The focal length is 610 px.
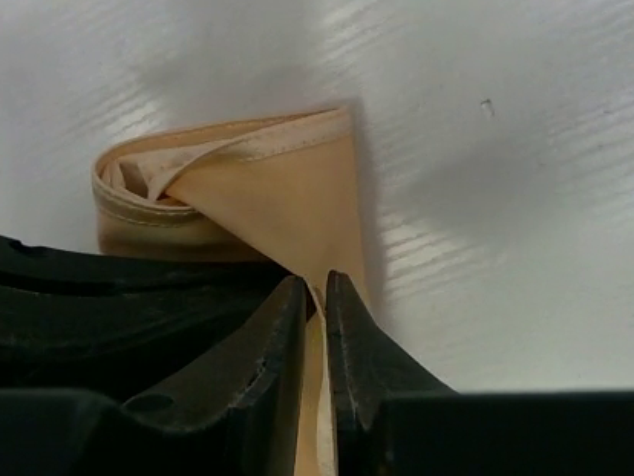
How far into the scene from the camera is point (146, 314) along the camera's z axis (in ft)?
0.461

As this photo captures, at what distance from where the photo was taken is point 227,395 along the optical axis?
8.7 cm

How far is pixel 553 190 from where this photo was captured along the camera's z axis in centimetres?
16.8

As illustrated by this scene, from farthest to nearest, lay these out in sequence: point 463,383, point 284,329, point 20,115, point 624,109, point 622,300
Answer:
point 20,115
point 622,300
point 624,109
point 284,329
point 463,383

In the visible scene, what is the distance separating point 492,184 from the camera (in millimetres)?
172

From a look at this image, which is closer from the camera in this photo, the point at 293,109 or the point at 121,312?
the point at 121,312

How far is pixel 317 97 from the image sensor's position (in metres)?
0.175

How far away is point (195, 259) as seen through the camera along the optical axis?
0.580 feet

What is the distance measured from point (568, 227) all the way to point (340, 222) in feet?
0.215

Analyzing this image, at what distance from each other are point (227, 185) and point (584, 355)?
0.120m

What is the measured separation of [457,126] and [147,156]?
8.9 centimetres

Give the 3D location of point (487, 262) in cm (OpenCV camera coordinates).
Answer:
(5.2, 0.7, 18.2)

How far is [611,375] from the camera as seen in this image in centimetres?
18.6

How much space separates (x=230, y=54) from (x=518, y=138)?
0.282ft

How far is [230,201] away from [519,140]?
0.082m

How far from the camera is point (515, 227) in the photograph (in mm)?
175

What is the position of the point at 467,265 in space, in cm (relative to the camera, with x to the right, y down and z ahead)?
(4.6, 0.8, 18.4)

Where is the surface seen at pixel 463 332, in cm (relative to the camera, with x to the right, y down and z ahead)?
(4.7, 3.0, 19.3)

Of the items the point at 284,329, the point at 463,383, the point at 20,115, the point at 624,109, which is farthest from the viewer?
the point at 20,115

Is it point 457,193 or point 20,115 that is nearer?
point 457,193

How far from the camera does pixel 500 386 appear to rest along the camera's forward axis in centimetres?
19.7

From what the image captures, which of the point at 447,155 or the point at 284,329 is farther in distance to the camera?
the point at 447,155

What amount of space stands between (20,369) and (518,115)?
0.133 metres
